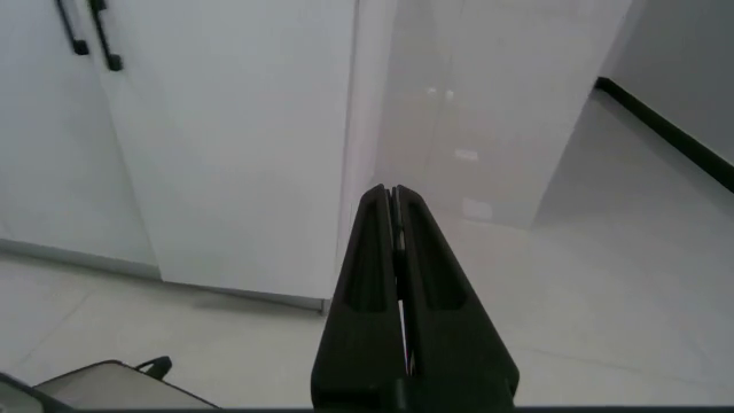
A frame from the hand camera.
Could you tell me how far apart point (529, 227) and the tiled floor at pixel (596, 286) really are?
about 251 mm
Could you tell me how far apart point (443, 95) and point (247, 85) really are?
about 659 mm
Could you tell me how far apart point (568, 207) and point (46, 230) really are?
about 1480 mm
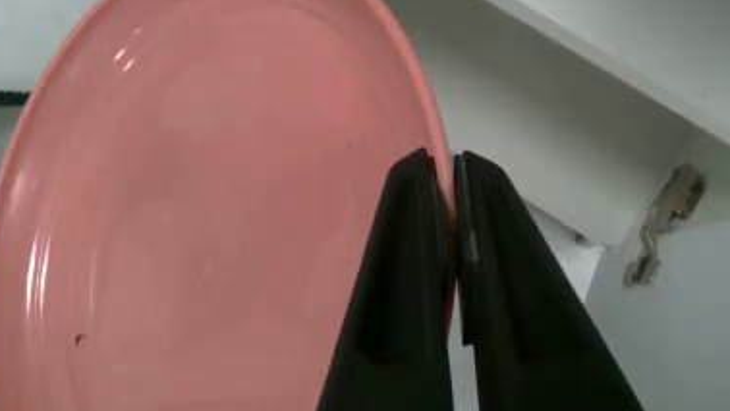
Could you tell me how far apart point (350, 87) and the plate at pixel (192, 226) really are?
about 64 mm
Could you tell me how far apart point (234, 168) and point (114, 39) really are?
about 55 mm
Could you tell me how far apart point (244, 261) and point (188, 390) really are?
about 38 mm
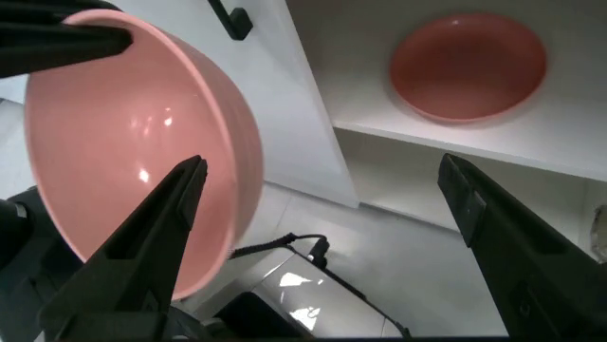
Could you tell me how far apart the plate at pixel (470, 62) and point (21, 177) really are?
about 1529 mm
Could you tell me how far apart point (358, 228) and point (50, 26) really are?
about 660 mm
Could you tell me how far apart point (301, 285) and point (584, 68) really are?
about 476 mm
